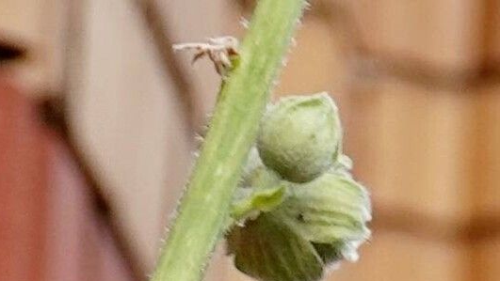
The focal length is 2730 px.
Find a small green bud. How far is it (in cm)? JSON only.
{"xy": [303, 232], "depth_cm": 39.4}
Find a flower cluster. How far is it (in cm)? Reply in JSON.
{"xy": [298, 198], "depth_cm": 39.6}
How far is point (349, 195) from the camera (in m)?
0.398
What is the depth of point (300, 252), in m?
0.395
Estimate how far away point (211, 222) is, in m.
0.355
